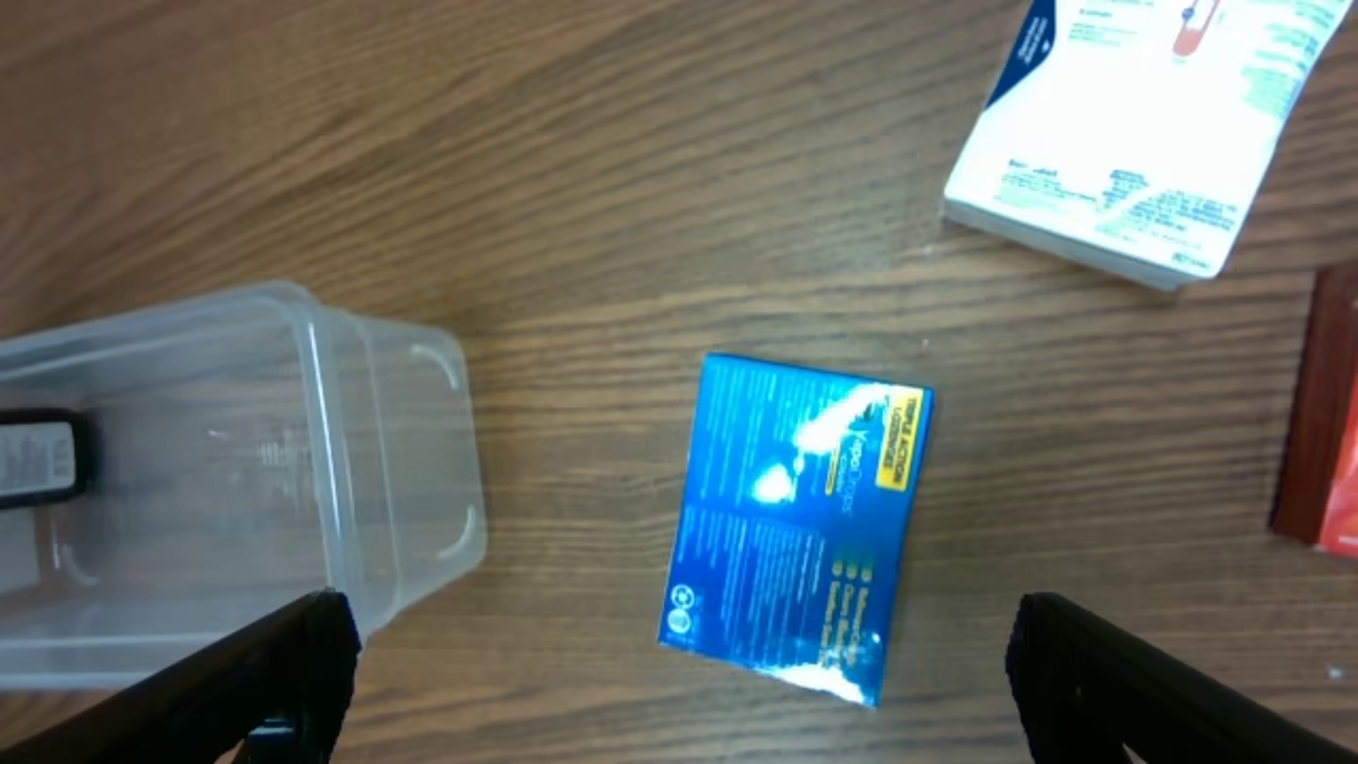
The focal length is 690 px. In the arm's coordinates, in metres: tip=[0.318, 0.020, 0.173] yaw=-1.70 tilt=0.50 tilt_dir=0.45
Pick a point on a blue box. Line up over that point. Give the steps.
Blue box: at (809, 436)
Going straight down, the gripper lands at: (798, 471)
Error right in the picture ≈ 0.003 m
Error up in the picture ≈ 0.013 m
Picture right, in the arm's axes = (cos(yaw), sin(yaw)) = (cos(-1.70), sin(-1.70)) = (-0.129, -0.992)
Picture up, in the arm's axes = (-sin(yaw), cos(yaw)) = (0.992, -0.129)
Move = error right · picture right + error up · picture up = 0.003 · (-0.129, -0.992) + 0.013 · (0.992, -0.129) = (0.013, -0.005) m
New position = tip + move = (0.318, 0.020) + (0.013, -0.005) = (0.331, 0.015) m
Distance to move = √(0.013² + (-0.005)²) = 0.014 m
Lined up already (within 0.02 m)? 0.014 < 0.02, so yes
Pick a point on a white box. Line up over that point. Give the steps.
White box: at (1110, 168)
Going straight down, the gripper lands at: (798, 471)
Error right in the picture ≈ 0.092 m
Error up in the picture ≈ 0.097 m
Picture right, in the arm's axes = (cos(yaw), sin(yaw)) = (cos(-1.70), sin(-1.70)) = (-0.129, -0.992)
Picture up, in the arm's axes = (-sin(yaw), cos(yaw)) = (0.992, -0.129)
Move = error right · picture right + error up · picture up = 0.092 · (-0.129, -0.992) + 0.097 · (0.992, -0.129) = (0.084, -0.104) m
New position = tip + move = (0.318, 0.020) + (0.084, -0.104) = (0.402, -0.084) m
Distance to move = √(0.084² + (-0.104)²) = 0.134 m
Lined up already (within 0.02 m)? 0.134 ≥ 0.02, so no
